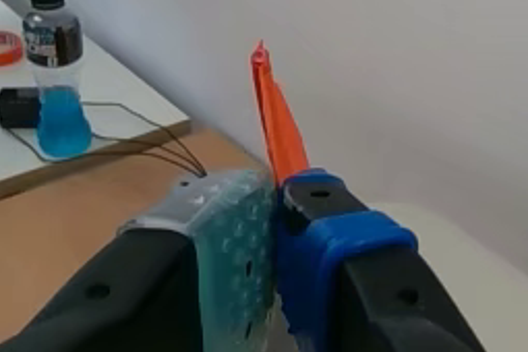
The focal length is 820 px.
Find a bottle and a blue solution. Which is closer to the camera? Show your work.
Bottle: pixel (50, 30), depth ≈ 97.4 cm
Blue solution: pixel (65, 129), depth ≈ 107.8 cm
Comparison: 97.4 < 107.8
Closer to the camera: bottle
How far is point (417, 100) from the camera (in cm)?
86.4
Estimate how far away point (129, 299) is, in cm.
8.9
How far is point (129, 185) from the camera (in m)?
1.057
